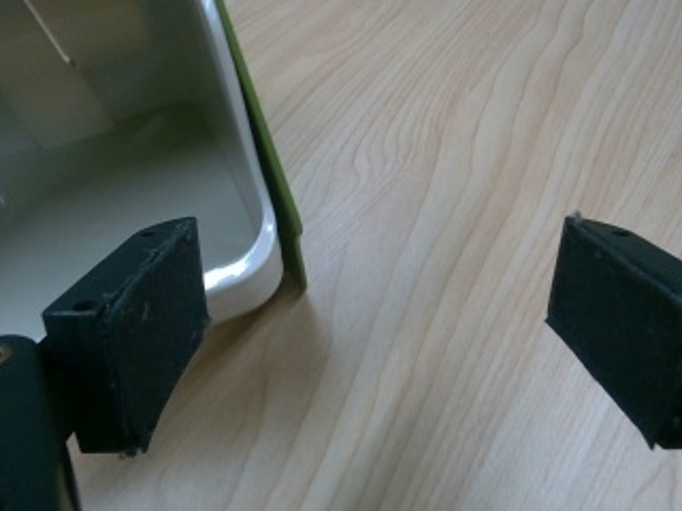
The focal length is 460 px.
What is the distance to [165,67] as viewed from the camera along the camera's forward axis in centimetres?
23.3

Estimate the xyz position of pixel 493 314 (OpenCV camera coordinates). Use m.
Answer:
(0.059, 0.023, 0.177)

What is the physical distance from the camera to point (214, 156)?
229 mm

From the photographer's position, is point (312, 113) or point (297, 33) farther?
point (297, 33)

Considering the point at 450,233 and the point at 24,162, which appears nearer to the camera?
the point at 450,233

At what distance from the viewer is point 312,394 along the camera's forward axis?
6.44 inches

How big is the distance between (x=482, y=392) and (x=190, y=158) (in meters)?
0.172

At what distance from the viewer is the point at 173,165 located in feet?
0.750

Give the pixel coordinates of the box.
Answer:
(248, 160)

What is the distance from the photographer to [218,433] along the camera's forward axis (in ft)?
0.519

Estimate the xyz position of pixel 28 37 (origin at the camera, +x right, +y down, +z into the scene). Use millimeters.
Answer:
(-139, -97, 204)

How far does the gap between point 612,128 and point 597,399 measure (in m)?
0.140

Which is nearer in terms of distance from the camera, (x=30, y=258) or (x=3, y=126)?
(x=30, y=258)

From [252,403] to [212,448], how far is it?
1.9 cm

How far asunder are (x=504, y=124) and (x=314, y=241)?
117 mm

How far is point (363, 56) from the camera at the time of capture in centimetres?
27.1

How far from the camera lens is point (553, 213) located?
0.201 meters

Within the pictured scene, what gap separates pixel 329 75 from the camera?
0.862ft
